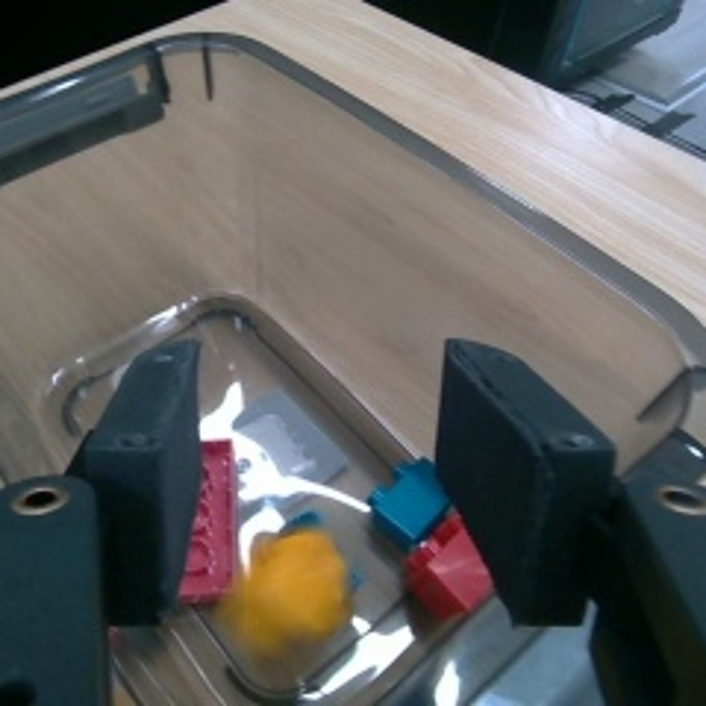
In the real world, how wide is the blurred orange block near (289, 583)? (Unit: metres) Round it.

approx. 0.05m

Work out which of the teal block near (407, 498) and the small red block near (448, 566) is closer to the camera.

the small red block

